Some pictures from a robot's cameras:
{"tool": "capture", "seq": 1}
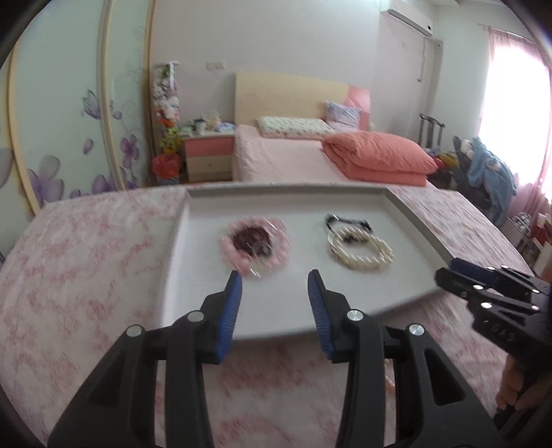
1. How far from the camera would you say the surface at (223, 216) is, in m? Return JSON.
{"answer_m": 0.28}
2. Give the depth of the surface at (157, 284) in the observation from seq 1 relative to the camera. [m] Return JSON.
{"answer_m": 0.19}
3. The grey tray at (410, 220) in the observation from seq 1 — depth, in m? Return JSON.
{"answer_m": 0.28}
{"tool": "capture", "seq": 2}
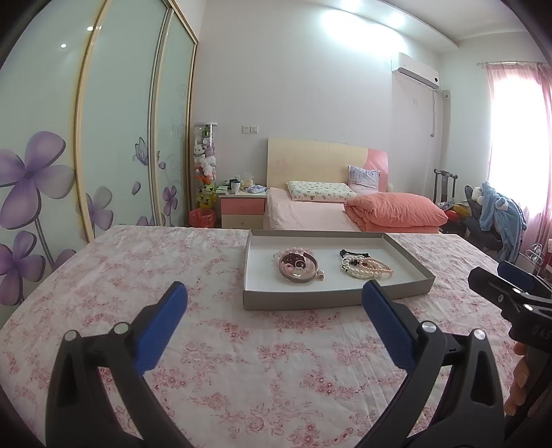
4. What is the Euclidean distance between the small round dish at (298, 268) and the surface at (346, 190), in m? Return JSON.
{"answer_m": 1.86}
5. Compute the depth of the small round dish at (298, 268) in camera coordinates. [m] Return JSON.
{"answer_m": 0.36}
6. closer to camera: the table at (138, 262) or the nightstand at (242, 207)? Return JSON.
{"answer": "table"}
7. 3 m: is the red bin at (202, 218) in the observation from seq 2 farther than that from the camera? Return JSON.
{"answer": false}
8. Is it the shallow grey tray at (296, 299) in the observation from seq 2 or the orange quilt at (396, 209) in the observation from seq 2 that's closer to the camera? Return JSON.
{"answer": "shallow grey tray"}
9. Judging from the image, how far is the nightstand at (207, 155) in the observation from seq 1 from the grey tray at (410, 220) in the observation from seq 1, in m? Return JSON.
{"answer_m": 1.80}
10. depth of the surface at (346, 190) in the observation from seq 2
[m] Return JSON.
{"answer_m": 2.04}
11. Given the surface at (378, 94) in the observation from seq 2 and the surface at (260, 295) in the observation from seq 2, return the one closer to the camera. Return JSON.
{"answer": "surface at (260, 295) in the observation from seq 2"}
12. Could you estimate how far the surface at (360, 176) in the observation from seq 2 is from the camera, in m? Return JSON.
{"answer_m": 2.20}
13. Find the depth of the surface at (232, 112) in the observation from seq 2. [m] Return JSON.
{"answer_m": 2.05}
